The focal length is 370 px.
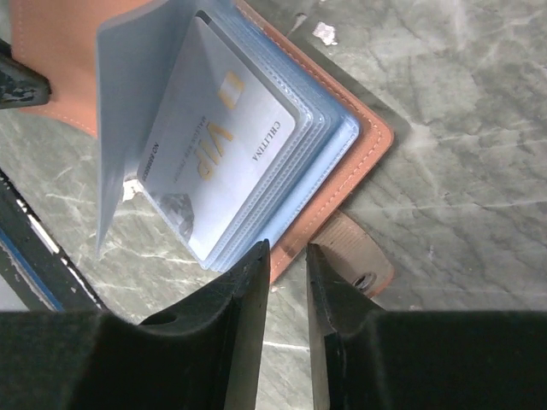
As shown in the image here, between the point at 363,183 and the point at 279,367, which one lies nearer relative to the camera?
the point at 363,183

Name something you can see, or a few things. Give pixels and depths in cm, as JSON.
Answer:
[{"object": "thin pale grey credit card", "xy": [218, 141], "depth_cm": 14.2}]

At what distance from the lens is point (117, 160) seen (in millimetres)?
162

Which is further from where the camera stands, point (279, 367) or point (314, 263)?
point (279, 367)

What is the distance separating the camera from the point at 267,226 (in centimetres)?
14.9

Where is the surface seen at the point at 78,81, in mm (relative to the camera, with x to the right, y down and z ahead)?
(-91, -58, 180)

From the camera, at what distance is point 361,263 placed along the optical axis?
0.481ft

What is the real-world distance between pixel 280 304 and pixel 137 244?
0.100 metres

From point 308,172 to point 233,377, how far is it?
0.077 metres

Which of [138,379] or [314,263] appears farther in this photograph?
[314,263]

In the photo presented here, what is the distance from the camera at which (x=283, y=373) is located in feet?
0.694

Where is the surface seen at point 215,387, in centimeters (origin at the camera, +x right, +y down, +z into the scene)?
(-0.9, 3.0, 6.2)

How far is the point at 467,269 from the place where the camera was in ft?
0.423

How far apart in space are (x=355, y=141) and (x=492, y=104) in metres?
0.043

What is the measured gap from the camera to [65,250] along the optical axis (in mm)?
285

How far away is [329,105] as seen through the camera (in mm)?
122

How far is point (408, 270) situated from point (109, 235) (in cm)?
18.7

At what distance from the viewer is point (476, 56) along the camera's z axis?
3.99 inches
